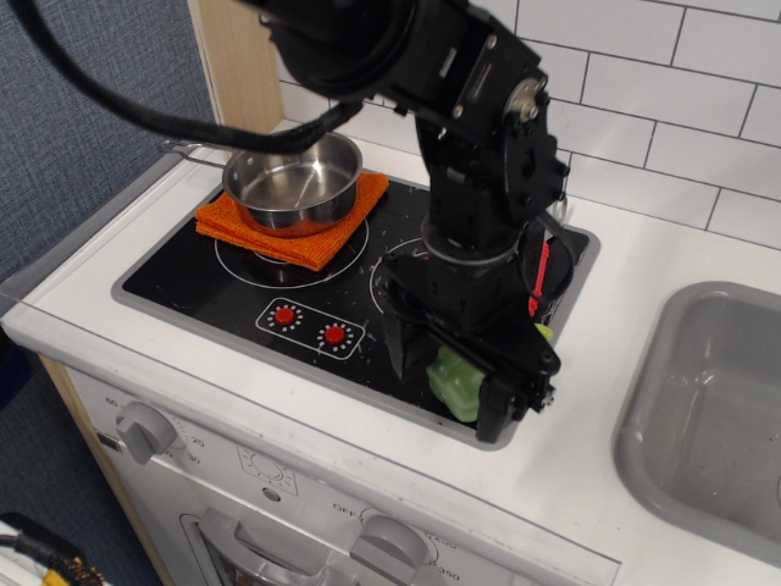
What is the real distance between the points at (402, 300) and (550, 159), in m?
0.112
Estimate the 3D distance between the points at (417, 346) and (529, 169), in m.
0.128
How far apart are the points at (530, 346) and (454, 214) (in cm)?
7.0
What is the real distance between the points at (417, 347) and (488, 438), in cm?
6.0
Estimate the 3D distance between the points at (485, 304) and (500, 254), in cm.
3.1
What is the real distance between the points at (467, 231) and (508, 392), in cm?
7.7
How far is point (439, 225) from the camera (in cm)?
30.0
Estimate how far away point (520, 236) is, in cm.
30.8
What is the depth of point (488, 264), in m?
0.293
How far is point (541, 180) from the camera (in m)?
0.280
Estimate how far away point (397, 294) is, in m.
0.362
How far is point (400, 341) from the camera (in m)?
0.367
